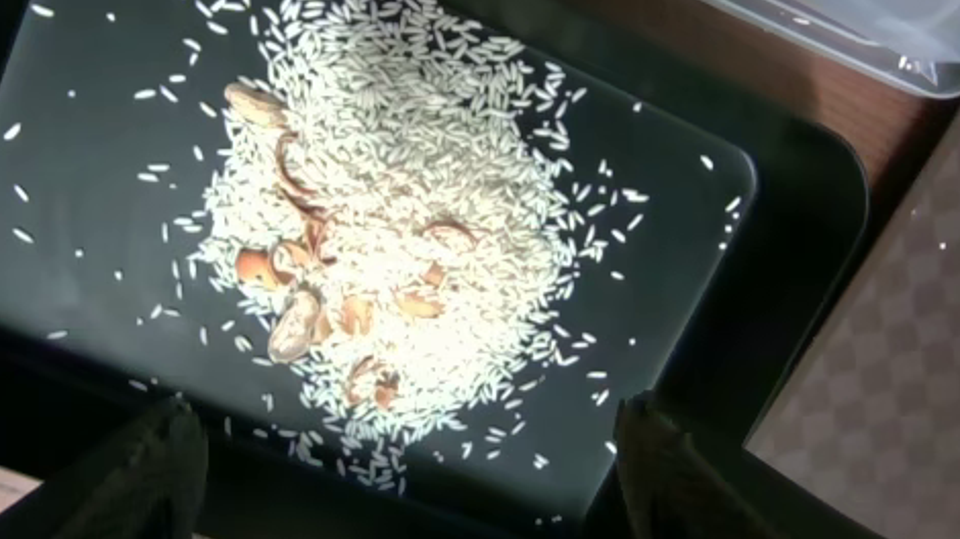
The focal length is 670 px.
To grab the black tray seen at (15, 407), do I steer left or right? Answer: Left.
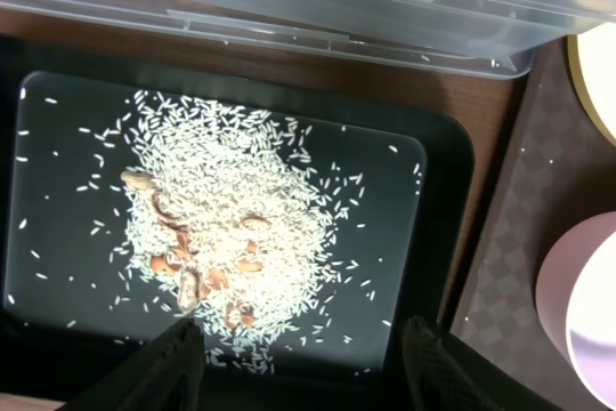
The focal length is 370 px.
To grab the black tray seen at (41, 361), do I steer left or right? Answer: Left.
